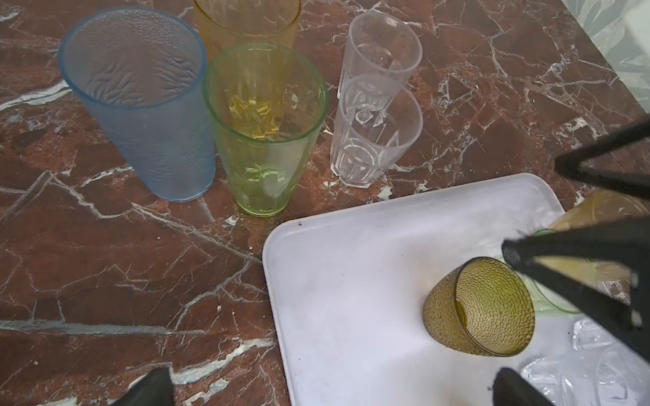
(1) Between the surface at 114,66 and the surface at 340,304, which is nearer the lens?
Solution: Closer: the surface at 114,66
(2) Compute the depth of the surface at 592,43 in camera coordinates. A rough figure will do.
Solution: 61 cm or so.
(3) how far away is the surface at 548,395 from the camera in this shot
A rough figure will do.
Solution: It's 31 cm away.
